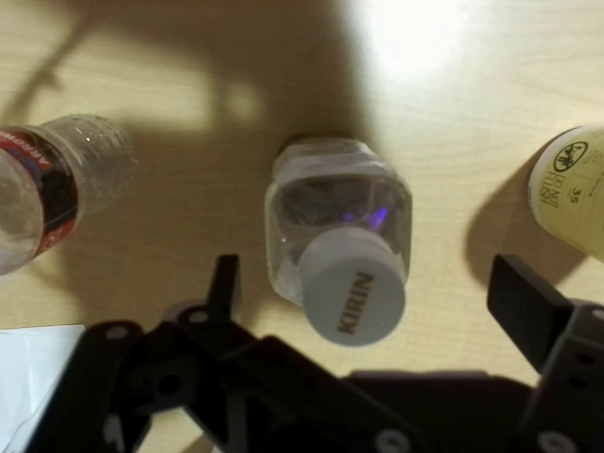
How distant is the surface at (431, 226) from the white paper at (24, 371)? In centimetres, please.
About 35.3 cm

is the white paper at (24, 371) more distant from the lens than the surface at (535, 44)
Yes

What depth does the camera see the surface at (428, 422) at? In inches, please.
About 3.4 in

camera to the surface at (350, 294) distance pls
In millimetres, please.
About 138 mm

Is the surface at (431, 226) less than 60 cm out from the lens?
Yes

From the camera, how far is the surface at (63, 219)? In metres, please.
About 0.216 m

